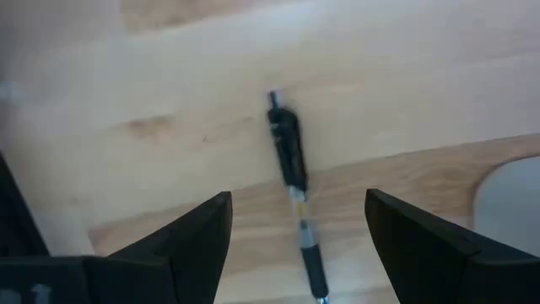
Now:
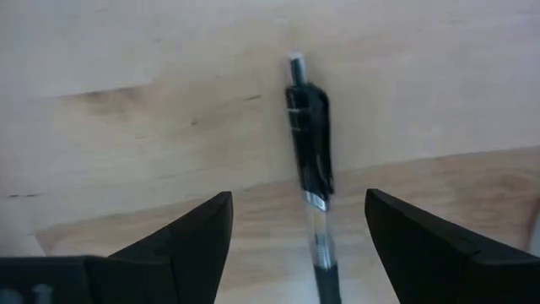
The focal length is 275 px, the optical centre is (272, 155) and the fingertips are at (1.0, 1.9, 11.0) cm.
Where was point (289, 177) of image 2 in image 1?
[276, 176]
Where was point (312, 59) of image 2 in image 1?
[288, 91]
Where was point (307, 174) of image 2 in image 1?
[288, 174]
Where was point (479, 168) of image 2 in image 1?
[423, 163]
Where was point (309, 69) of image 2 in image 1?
[285, 98]
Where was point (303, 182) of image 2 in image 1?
[285, 181]
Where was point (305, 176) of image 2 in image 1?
[286, 176]
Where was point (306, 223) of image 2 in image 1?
[292, 213]
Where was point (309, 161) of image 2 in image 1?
[288, 164]
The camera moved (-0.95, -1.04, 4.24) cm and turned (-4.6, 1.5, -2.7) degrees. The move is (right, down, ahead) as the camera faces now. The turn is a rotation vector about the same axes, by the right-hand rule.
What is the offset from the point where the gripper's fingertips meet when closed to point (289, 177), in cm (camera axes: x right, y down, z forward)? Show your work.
Same point in image 1: (276, 176)
Lens distortion: small
With the camera's turn undone = (276, 176) rotated by (4.6, -1.5, 2.7) degrees = (268, 154)
Parallax in y = 154 - 177 = -23 px
Pixels from centre = 154 - 155 = -1 px
Depth = (focal length · move down - pixels from centre · move ahead) / parallax = (275 · (-1.04) - (-1) · 4.24) / (-23) = (-286 - (-4.24)) / (-23) = -281.76 / (-23) = 12.3 cm
Right of the camera = (x - centre x) · depth / focal length = (289 - 272) · 12.3 / 275 = 0.8 cm
Down from the camera = (y - centre y) · depth / focal length = (177 - 155) · 12.3 / 275 = 1.0 cm
From the fingertips = (right, down, depth) - fingertips = (0.8, 1.0, 12.3) - (1.0, 1.9, 11.0) = (-0.2, -0.9, 1.3) cm
Between the fingers? no
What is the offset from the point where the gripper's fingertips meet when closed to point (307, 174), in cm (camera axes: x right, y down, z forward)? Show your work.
Same point in image 1: (288, 174)
Lens distortion: small
With the camera's turn undone = (288, 174) rotated by (4.6, -1.5, 2.7) degrees = (280, 152)
Parallax in x = 280 - 307 = -27 px
Pixels from centre = 280 - 272 = 8 px
Depth = (focal length · move right - pixels from centre · move ahead) / parallax = (275 · (-0.95) - 8 · 4.24) / (-27) = (-261.25 - 33.92) / (-27) = -295.17 / (-27) = 10.9 cm
Right of the camera = (x - centre x) · depth / focal length = (307 - 272) · 10.9 / 275 = 1.4 cm
Down from the camera = (y - centre y) · depth / focal length = (174 - 155) · 10.9 / 275 = 0.8 cm
From the fingertips = (right, down, depth) - fingertips = (1.4, 0.8, 10.9) - (1.0, 1.9, 11.0) = (0.4, -1.1, -0.1) cm
Between the fingers? maybe
